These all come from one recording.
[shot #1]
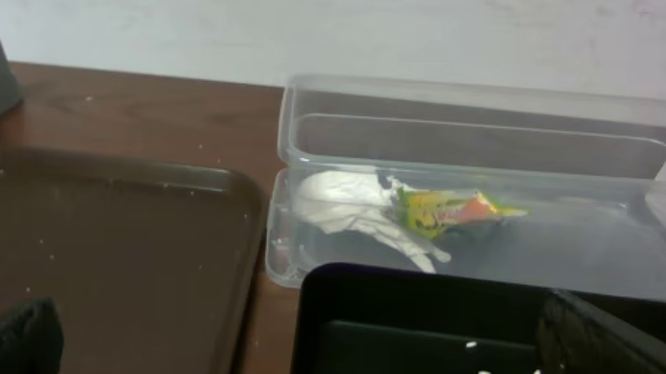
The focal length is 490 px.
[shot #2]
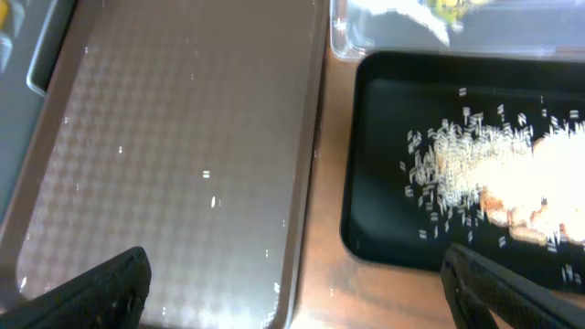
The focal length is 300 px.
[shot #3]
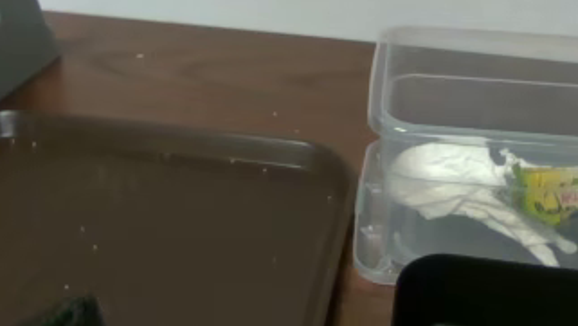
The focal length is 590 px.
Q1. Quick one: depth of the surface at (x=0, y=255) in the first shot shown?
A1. approximately 317 mm

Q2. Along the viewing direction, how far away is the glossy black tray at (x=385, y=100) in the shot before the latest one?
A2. approximately 295 mm

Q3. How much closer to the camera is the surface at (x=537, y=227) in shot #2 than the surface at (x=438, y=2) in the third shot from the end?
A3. 299 mm

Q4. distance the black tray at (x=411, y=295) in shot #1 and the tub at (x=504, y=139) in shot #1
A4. approximately 175 mm

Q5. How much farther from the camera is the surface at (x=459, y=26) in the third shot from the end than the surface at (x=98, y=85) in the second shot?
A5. 225 mm

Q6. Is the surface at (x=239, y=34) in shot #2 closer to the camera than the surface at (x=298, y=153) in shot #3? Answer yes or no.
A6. yes

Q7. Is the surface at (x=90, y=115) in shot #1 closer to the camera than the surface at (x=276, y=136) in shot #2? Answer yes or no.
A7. no

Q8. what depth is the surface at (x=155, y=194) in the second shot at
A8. approximately 301 mm

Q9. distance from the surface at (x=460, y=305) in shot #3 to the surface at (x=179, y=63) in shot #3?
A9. approximately 372 mm

